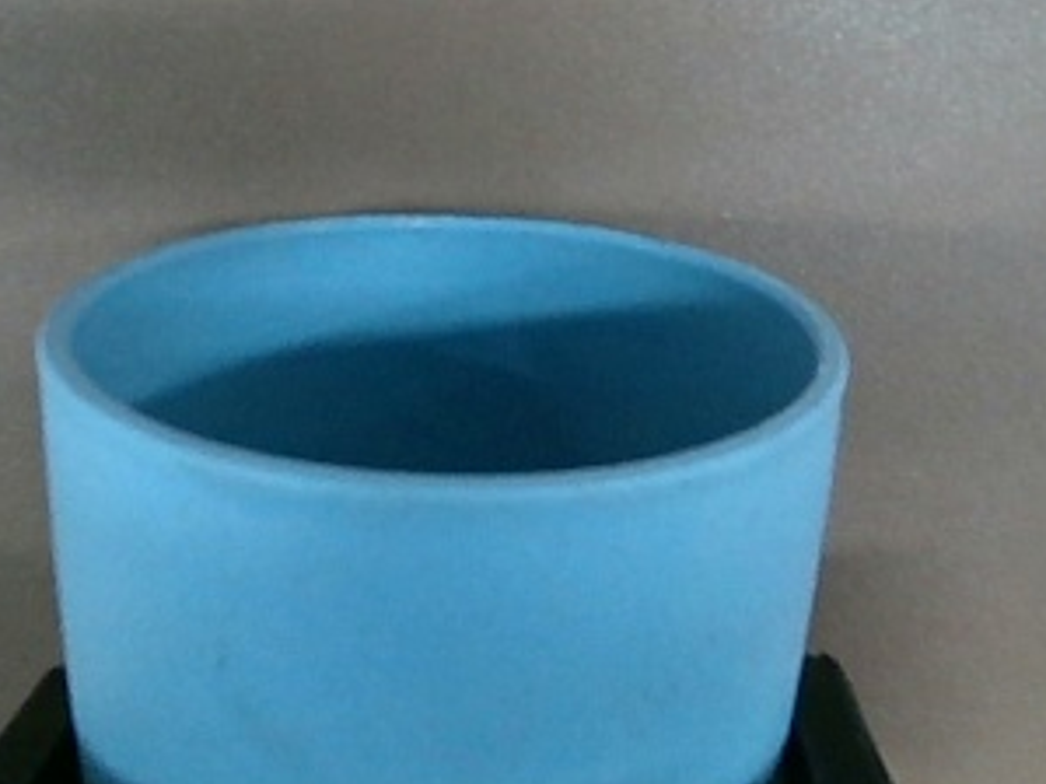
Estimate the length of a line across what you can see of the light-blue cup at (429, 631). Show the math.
Physical size ≈ 6.6 cm
Opposite edges: (64, 631), (806, 631)
Size in pixels = 806 − 64 = 742 px
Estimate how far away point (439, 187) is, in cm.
16.3
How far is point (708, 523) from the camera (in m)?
0.107
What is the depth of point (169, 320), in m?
0.145
